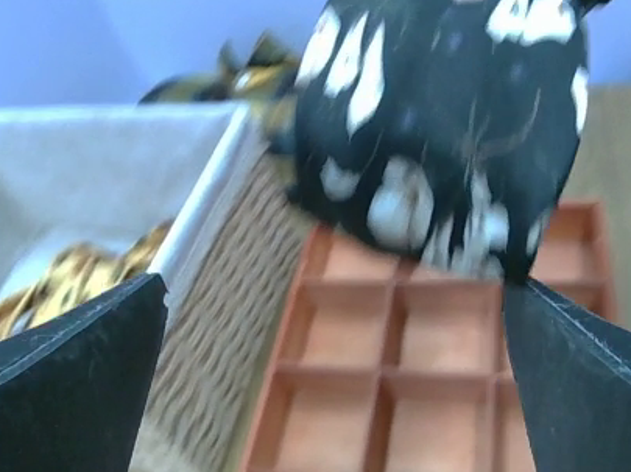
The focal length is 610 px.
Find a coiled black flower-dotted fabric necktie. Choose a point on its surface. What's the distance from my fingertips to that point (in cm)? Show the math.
Where the fingertips would meet: pixel (328, 288), depth ≈ 14.9 cm
Coiled black flower-dotted fabric necktie: pixel (441, 80), depth ≈ 12.1 cm
Ahead = object depth - fingertip depth = 12.1 - 14.9 = -2.8 cm
Right of the fingertips ≈ 2.4 cm
Down from the fingertips ≈ -4.5 cm
Total distance = √(ahead² + right² + down²) = √((-2.8)² + 2.4² + (-4.5)²) = 5.8 cm
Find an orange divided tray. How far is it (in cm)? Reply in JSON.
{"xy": [387, 444], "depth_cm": 46.3}
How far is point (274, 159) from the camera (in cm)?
67.3
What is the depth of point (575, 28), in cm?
12.4
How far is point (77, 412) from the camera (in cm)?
10.5
